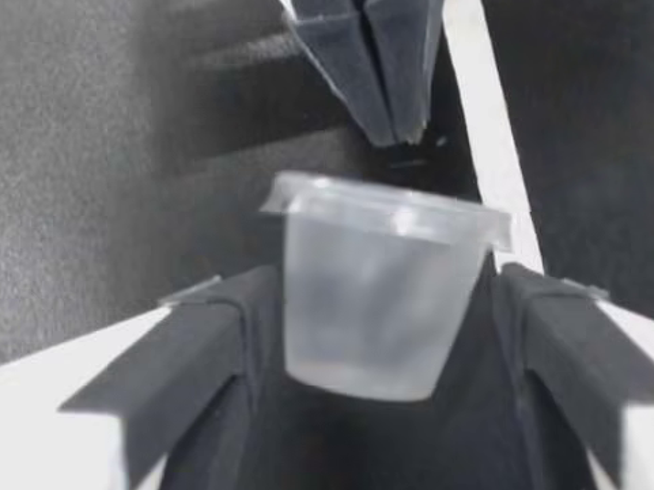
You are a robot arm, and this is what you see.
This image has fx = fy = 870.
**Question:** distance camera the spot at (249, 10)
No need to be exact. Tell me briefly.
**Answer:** The scene depth at the spot at (249, 10) is 21 cm.

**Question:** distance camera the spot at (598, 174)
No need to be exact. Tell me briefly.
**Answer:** The scene depth at the spot at (598, 174) is 17 cm.

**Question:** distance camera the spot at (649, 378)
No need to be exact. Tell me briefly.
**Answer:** The scene depth at the spot at (649, 378) is 7 cm.

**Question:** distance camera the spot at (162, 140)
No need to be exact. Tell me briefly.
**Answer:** The scene depth at the spot at (162, 140) is 20 cm.

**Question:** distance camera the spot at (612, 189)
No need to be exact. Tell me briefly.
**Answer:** The scene depth at the spot at (612, 189) is 17 cm.

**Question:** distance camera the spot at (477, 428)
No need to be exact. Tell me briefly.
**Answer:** The scene depth at the spot at (477, 428) is 16 cm.

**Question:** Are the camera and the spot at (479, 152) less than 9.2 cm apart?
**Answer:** no

